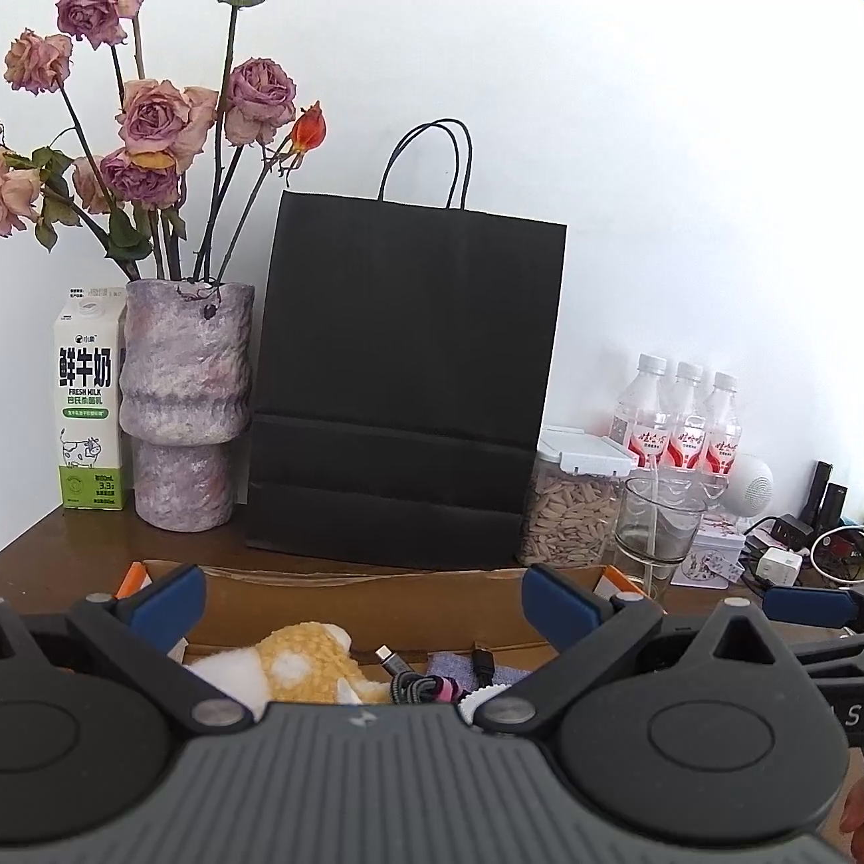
Which direction, right or left, would a robot push the black paper bag at (x=407, y=325) to get it to the smaller white cap at (x=654, y=364)? right
In the robot's view, is the black paper bag at (x=407, y=325) narrower than 4 inches? Answer yes or no. no
